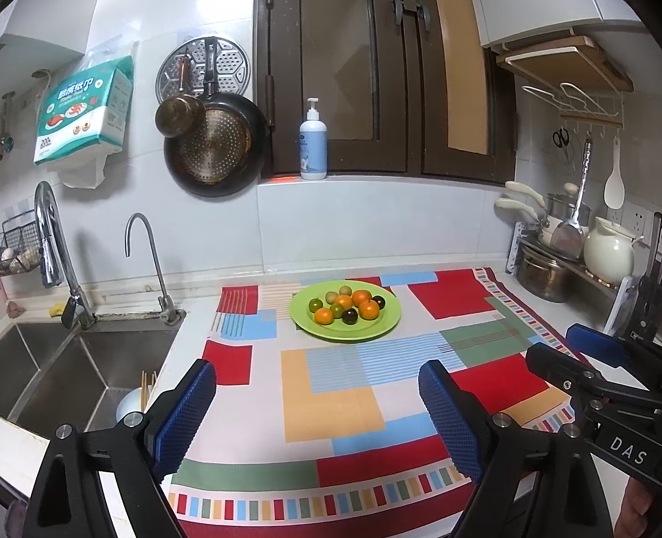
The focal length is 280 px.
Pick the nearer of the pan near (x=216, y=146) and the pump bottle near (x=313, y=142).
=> the pan
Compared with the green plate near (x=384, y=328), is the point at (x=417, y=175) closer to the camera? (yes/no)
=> no
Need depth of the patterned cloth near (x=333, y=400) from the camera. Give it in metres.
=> about 0.351 metres
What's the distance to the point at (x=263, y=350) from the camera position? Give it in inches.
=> about 17.7 inches
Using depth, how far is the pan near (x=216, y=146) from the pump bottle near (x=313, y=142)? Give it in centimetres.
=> about 20.2 centimetres
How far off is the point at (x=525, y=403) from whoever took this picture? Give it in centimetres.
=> about 31.2 centimetres
